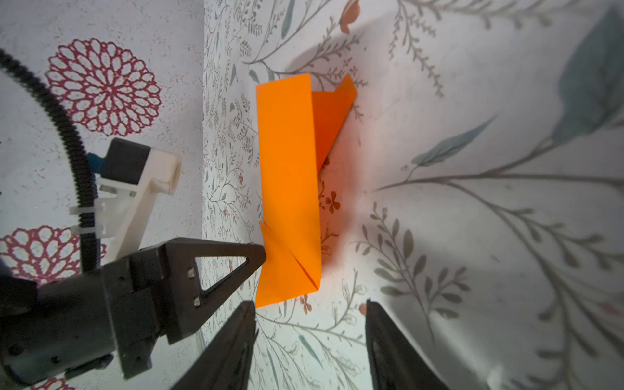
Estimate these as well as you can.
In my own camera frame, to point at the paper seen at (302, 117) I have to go up.
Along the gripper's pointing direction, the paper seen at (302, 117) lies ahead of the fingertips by six centimetres.
